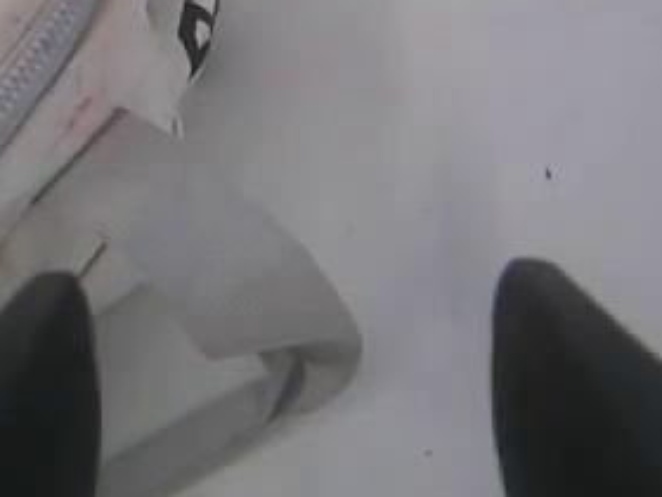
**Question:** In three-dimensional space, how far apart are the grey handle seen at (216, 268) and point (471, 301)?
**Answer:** Just about 89 mm.

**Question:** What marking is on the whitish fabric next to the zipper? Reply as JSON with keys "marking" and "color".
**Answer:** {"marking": "small smudge", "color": "pinkish red"}

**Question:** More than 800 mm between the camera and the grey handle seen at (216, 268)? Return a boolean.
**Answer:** False

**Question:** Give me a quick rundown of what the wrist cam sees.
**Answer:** A pale, plain surface fills most of the view, with a few small dark specks on it. On the left is part of a whitish fabric item with a zipper and a looped grey strap. Two dark gripper fingers show at the lower left and lower right.

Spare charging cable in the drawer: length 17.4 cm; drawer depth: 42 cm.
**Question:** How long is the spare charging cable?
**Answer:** 17.4 cm

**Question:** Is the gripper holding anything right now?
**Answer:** No, the fingers are open with nothing gripped between them.

